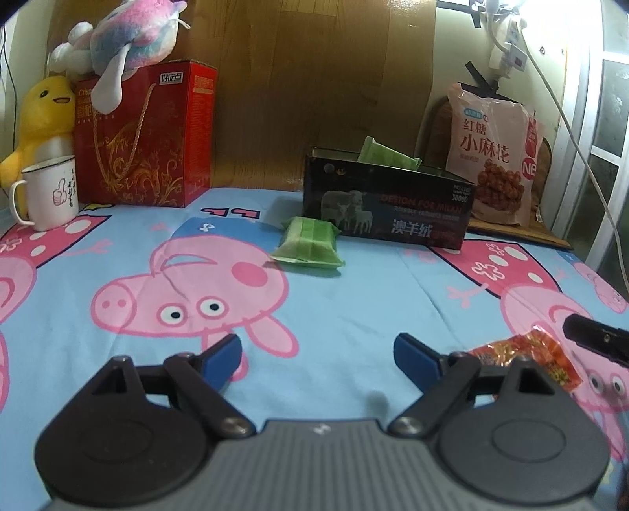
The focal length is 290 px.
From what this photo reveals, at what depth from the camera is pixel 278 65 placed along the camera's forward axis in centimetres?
37.7

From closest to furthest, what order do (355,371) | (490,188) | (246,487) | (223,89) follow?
(246,487) < (355,371) < (223,89) < (490,188)

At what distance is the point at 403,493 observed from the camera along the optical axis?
3.9cm

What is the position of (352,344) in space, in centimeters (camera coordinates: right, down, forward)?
(2.0, 4.8, 18.4)

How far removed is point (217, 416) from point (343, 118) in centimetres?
47.9

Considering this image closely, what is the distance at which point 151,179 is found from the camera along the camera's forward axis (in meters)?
0.333

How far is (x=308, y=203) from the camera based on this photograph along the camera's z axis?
31.0 centimetres

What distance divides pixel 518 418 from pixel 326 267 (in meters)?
0.214

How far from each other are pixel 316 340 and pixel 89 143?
419 mm

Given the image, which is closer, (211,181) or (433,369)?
(433,369)

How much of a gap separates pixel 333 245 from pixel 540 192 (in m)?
0.642

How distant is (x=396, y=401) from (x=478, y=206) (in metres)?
0.427

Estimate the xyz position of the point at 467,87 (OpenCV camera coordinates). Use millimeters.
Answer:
(280, -349, 430)

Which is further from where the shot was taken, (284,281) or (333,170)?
(333,170)

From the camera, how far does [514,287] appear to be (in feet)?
0.894

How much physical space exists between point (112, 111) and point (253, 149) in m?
0.248

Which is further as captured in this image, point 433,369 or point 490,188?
point 490,188

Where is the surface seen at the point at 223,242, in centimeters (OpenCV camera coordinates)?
(-9.7, -2.7, 27.5)

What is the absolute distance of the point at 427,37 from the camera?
14.23 inches

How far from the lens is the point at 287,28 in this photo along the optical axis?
342 mm

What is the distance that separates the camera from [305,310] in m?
0.207

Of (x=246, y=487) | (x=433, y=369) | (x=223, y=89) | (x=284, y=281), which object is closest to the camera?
(x=246, y=487)

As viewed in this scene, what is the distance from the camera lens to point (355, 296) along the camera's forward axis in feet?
0.752
